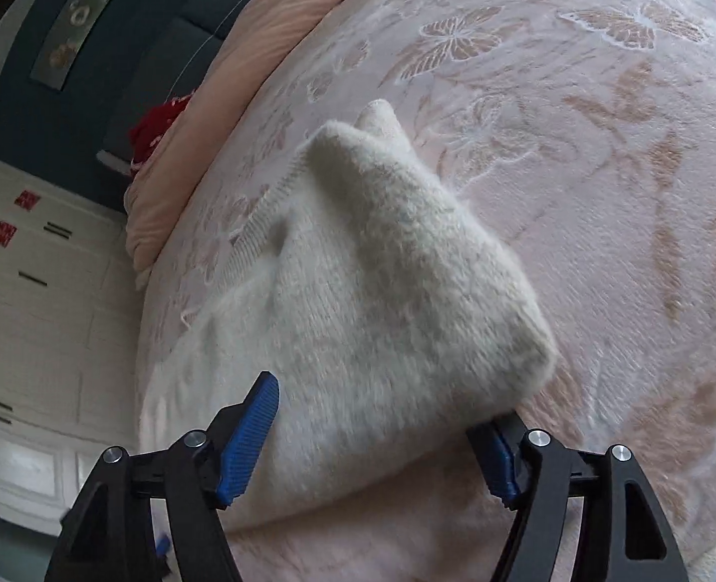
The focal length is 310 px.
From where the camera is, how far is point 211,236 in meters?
0.448

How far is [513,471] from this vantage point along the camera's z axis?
5.9cm

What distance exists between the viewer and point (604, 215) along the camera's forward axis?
0.092 m

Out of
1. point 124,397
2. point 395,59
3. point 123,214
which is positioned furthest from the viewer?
point 123,214

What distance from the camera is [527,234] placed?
0.116m

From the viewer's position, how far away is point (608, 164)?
0.092 metres

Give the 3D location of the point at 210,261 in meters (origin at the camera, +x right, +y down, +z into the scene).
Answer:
(-0.212, -0.043, 0.405)

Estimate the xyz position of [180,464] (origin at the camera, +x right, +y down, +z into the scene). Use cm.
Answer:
(-4.6, 4.4, 5.9)

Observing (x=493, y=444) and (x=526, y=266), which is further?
(x=526, y=266)

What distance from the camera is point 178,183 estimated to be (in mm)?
780

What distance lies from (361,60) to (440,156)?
0.239 meters

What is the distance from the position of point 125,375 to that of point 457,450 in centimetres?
155.4

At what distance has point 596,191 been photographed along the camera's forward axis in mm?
96

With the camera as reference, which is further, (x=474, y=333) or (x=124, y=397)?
(x=124, y=397)

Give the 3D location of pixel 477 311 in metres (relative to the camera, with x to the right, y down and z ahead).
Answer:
(0.036, 0.006, 0.088)

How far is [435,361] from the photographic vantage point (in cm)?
9.2

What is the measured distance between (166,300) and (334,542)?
64.3 cm

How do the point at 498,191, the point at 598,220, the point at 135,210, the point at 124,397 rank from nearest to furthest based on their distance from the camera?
the point at 598,220 < the point at 498,191 < the point at 135,210 < the point at 124,397

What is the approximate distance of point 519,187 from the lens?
123 millimetres

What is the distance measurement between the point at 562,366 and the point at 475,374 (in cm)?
4.2

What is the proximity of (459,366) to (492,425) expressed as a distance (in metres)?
0.021

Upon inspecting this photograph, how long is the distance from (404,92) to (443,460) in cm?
25.2

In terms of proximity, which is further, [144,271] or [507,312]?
[144,271]
